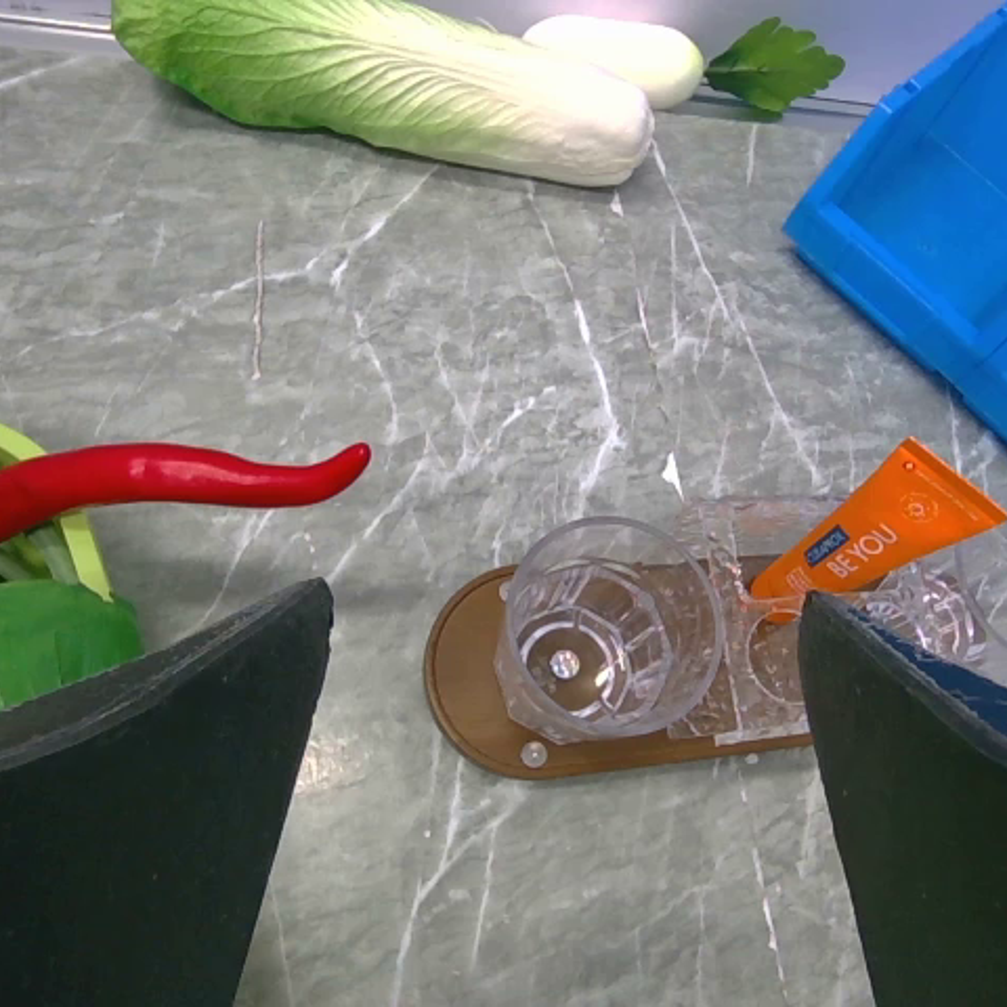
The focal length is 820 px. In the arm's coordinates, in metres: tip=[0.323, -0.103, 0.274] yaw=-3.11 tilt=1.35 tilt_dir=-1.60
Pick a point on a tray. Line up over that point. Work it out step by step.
Tray: pixel (475, 682)
Spot straight below the gripper: (430, 790)
Gap right in the picture ≈ 0.013 m
Gap up in the picture ≈ 0.045 m
Picture right, in the arm's axes = (cos(yaw), sin(yaw)) = (cos(-3.11), sin(-3.11)) = (-1.000, -0.032)
Picture up, in the arm's axes = (-sin(yaw), cos(yaw)) = (0.032, -1.000)
Move = gap right × picture right + gap up × picture up = 0.013 × (-1.000, -0.032) + 0.045 × (0.032, -1.000) = (-0.012, -0.045) m
Goal = tip + move = (0.323, -0.103) + (-0.012, -0.045) = (0.311, -0.148) m
Distance to move = √((-0.012)² + (-0.045)²) = 0.047 m
Lined up before moving (within 0.02 m)? 0.047 ≥ 0.02, so no
